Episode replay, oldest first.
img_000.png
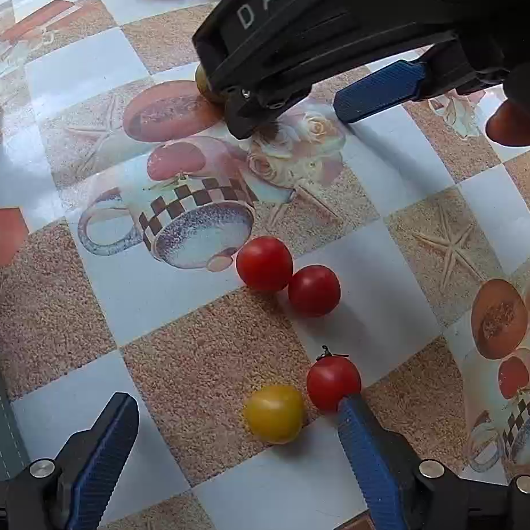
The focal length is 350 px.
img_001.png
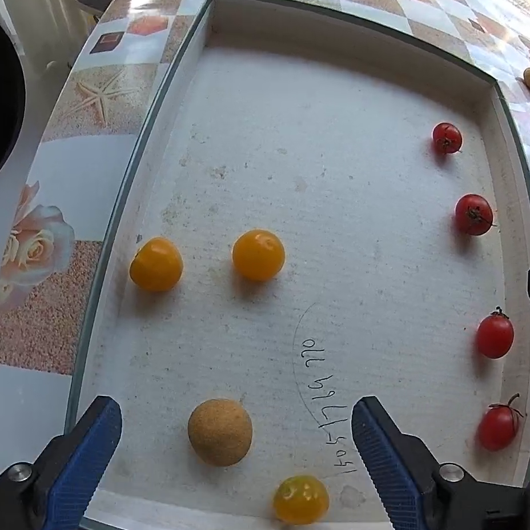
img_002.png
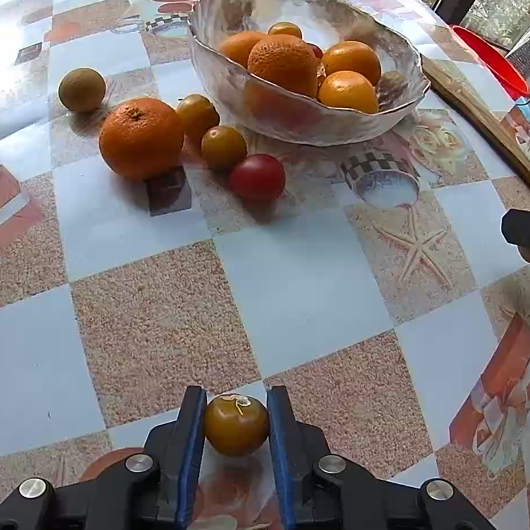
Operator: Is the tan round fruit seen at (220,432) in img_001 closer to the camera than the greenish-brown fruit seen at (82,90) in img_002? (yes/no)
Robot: Yes.
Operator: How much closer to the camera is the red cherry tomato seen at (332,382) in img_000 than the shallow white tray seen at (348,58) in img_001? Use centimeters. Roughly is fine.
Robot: 7cm.
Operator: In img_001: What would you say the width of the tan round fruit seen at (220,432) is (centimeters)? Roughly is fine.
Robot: Roughly 2cm.
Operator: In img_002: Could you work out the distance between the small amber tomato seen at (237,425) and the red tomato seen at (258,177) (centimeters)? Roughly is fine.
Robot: Roughly 10cm.
